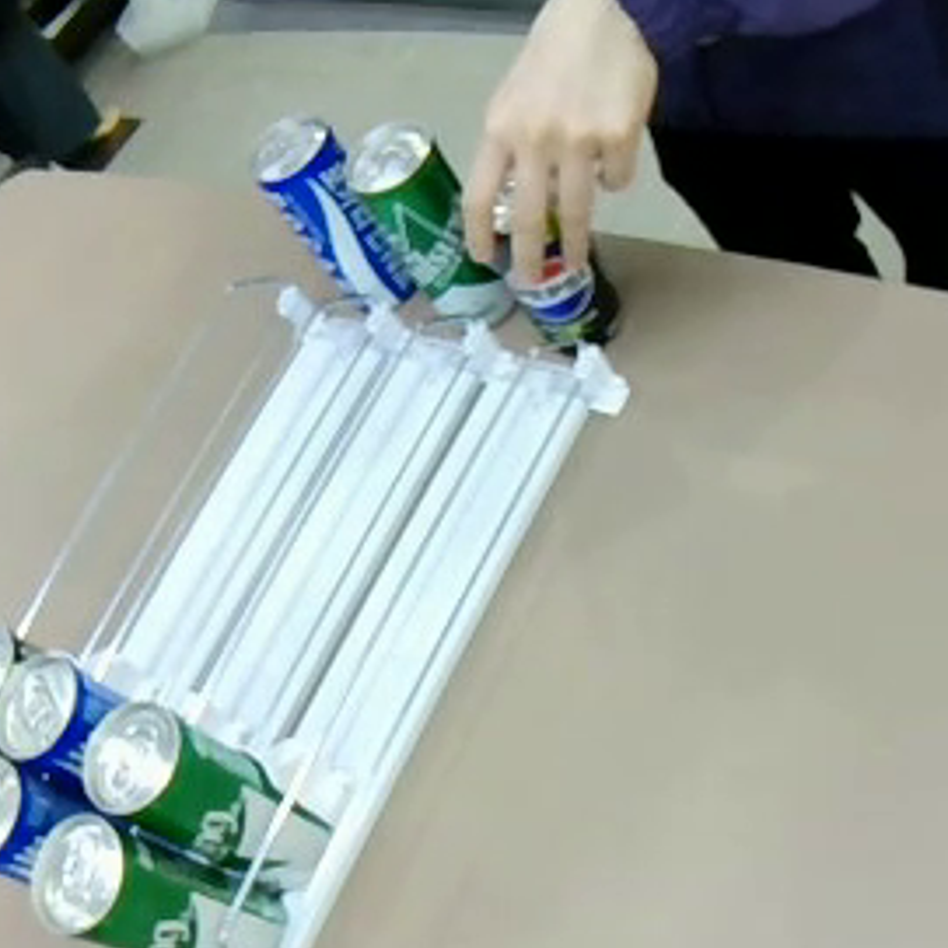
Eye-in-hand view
The camera is separated from the green can at (162, 774) by 0.51 m.
To fit around the green can at (162, 774), the fingers should spread 0.05 m.
